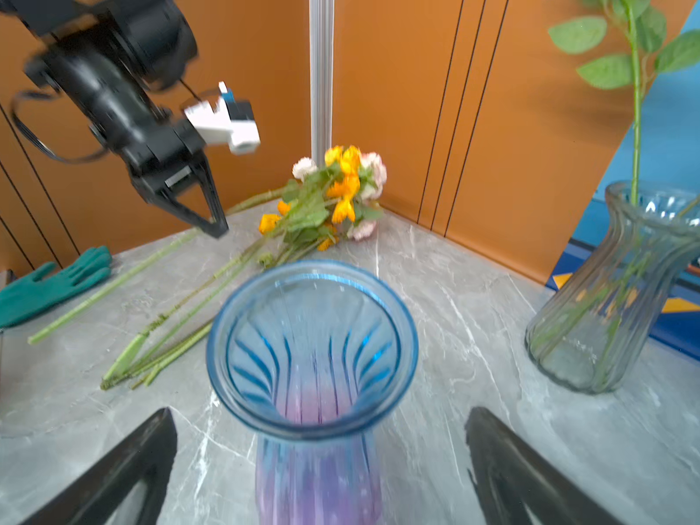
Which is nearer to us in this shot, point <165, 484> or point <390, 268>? Point <165, 484>
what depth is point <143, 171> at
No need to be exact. Roughly 25 cm
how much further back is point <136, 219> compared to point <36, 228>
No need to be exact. Roughly 11 cm
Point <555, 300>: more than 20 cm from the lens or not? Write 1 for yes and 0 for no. 1
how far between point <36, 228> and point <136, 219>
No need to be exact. Roughly 16 cm
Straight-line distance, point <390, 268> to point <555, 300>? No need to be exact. Roughly 25 cm
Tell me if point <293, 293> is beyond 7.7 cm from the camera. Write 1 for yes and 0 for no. 1
